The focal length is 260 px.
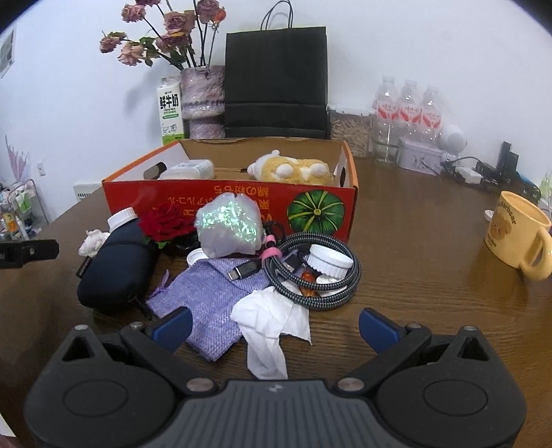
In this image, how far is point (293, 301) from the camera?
0.646 feet

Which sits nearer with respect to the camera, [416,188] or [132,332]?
[132,332]

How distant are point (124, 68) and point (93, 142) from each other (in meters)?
0.378

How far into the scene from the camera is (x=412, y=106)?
0.518 metres

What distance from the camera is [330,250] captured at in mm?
230

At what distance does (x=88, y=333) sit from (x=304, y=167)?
13.15 inches

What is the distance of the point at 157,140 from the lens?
2.588ft

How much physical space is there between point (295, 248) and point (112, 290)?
0.175 metres

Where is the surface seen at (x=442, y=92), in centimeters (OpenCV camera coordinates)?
(45.0, -42.7, 49.4)

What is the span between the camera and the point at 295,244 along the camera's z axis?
25.0 cm

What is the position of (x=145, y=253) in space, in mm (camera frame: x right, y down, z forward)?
(-132, 5, 232)

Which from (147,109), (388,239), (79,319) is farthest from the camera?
(147,109)

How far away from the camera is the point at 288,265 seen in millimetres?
232

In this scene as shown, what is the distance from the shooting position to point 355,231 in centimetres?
30.6

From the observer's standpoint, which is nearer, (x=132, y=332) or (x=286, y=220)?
(x=132, y=332)

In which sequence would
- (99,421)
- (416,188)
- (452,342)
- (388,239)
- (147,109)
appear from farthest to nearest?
(147,109)
(416,188)
(388,239)
(452,342)
(99,421)

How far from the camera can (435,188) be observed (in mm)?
445

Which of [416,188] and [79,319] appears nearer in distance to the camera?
[79,319]

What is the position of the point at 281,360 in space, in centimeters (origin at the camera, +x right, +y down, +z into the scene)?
(0.3, 7.5, 16.1)

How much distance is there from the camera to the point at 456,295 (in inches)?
8.38

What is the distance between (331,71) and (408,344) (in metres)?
0.705

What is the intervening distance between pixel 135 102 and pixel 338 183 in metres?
0.816

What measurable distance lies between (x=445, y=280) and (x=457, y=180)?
1.422 feet
